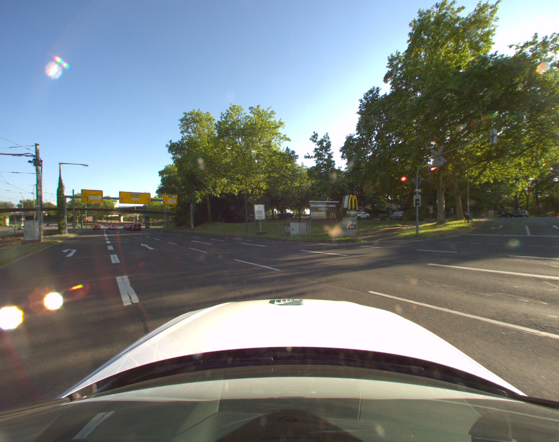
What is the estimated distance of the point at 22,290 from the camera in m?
5.23

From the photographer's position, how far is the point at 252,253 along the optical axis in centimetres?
1031

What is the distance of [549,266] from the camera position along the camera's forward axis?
5.95 meters

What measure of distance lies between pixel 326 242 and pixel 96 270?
1221 cm

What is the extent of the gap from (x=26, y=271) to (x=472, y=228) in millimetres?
29614

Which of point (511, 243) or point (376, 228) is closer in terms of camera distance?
point (511, 243)

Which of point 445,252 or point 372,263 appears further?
point 445,252

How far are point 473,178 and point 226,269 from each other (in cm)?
3470

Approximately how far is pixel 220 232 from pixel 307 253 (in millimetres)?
21990

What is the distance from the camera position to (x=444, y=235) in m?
15.3

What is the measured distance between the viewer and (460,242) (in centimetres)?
1180

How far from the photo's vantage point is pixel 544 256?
7423mm

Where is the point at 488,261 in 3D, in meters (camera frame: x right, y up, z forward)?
(6.80, -1.37, 6.95)

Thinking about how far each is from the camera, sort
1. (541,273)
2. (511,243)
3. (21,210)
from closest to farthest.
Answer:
(541,273), (511,243), (21,210)

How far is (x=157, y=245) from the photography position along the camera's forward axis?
1563cm

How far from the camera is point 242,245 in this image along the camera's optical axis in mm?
14279

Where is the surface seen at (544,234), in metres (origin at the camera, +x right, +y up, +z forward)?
(16.80, -0.95, 13.49)

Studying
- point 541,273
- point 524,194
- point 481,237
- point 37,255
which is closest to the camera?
point 541,273

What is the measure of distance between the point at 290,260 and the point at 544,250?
34.2 ft

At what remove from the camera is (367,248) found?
11.0 m

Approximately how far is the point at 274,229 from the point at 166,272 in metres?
19.2

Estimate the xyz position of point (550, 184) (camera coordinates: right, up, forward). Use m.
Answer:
(72.27, 9.47, 56.57)

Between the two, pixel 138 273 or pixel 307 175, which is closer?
pixel 138 273
